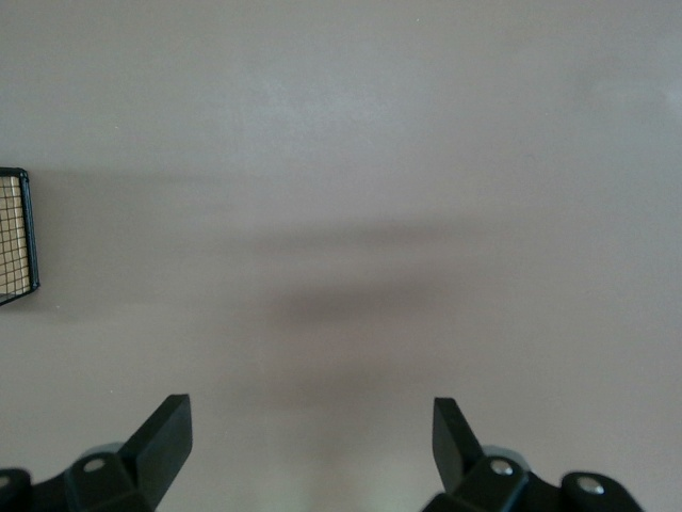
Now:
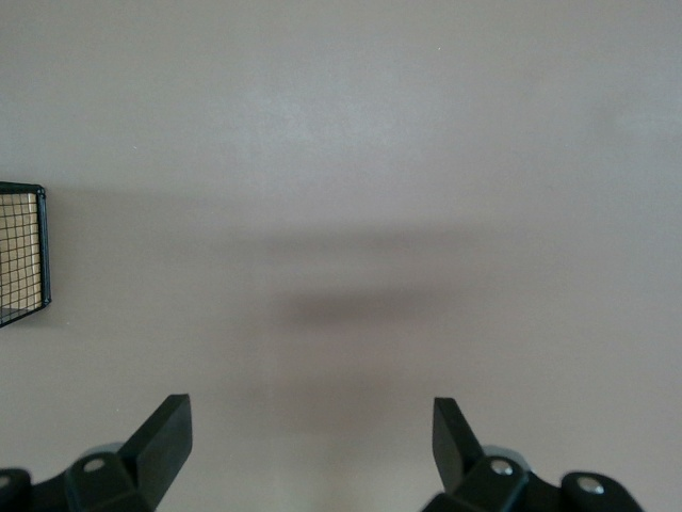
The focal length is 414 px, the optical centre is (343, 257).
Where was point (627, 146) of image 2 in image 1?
[605, 113]
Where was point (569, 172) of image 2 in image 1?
[549, 140]
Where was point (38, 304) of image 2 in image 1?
[27, 288]
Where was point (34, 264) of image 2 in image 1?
[21, 247]
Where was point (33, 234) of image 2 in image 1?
[18, 217]
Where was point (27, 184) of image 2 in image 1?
[9, 167]
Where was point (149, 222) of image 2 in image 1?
[135, 202]
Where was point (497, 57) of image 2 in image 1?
[475, 26]
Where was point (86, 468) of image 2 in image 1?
on the gripper
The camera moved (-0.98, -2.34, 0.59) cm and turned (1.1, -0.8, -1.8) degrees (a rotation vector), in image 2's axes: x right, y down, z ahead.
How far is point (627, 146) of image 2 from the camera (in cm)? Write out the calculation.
Match in image 1: (605, 113)
Lens distortion: small
With the camera's turn undone = (605, 113) rotated by (-1.1, 0.8, 1.8) degrees = (616, 129)
Disparity in y = 129 - 146 = -17 px
Pixels from centre = 129 - 257 = -128 px
Depth = (focal length · move down - pixels from centre · move ahead) / disparity = (414 · (-2.34) - (-128) · 0.59) / (-17) = (-968.76 - (-75.52)) / (-17) = -893.24 / (-17) = 52.5 cm
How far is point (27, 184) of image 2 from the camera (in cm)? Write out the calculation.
Match in image 1: (9, 167)
Lens distortion: small
With the camera's turn undone = (9, 167) rotated by (-1.1, 0.8, 1.8) degrees = (23, 166)
Disparity in y = 166 - 184 = -18 px
Pixels from centre = 166 - 257 = -91 px
Depth = (focal length · move down - pixels from centre · move ahead) / disparity = (414 · (-2.34) - (-91) · 0.59) / (-18) = (-968.76 - (-53.69)) / (-18) = -915.07 / (-18) = 50.8 cm
